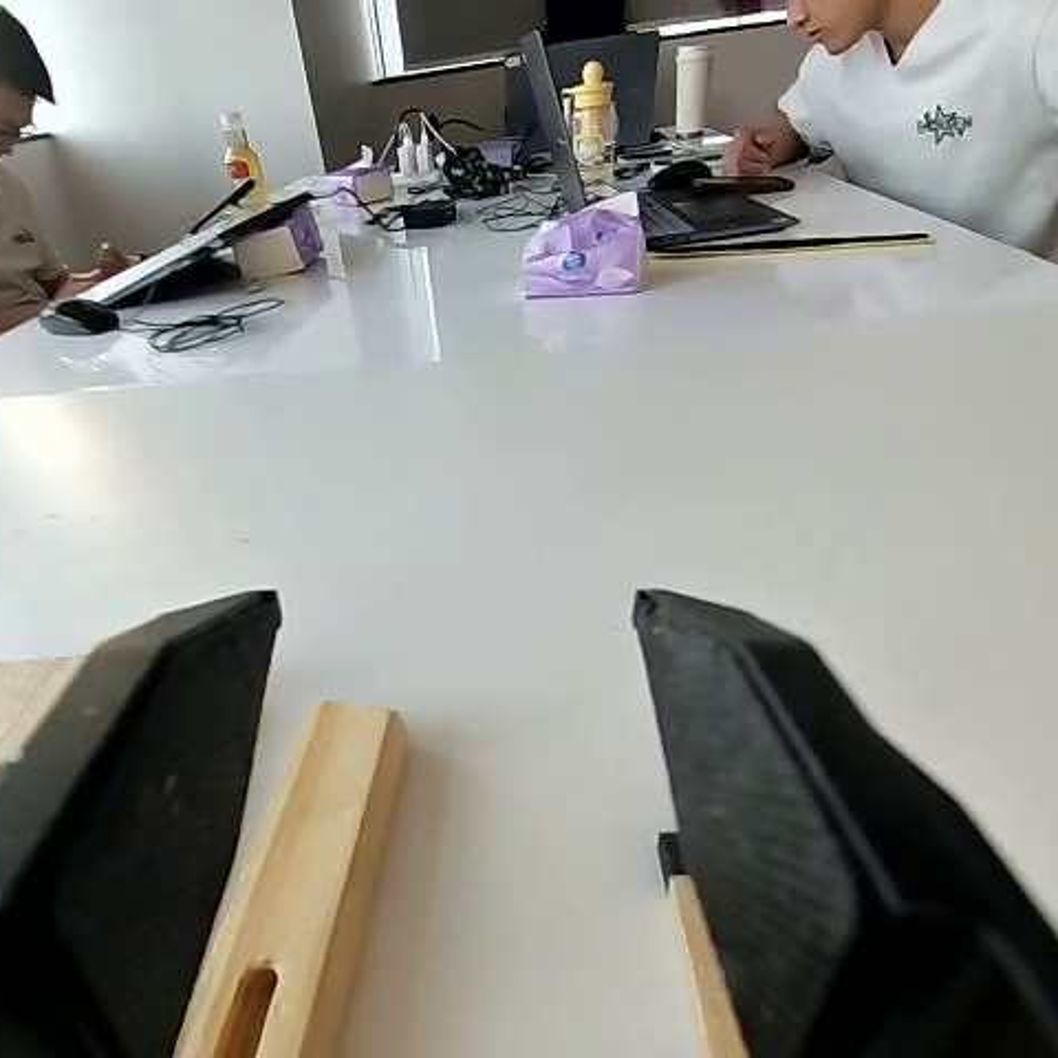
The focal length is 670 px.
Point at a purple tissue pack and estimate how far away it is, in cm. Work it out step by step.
Position in the image: (580, 254)
Opposite edges: (525, 251), (644, 243)
Span in the image = sqrt((644 - 525)^2 + (251 - 243)^2) = 119 px
Actual span ≈ 12.2 cm
Distance from the camera = focal length * actual span / span in the image = 670 * 12.2 / 119 = 68.7 cm
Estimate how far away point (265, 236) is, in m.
0.904
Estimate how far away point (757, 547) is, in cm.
32.0
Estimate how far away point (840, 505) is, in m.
0.337
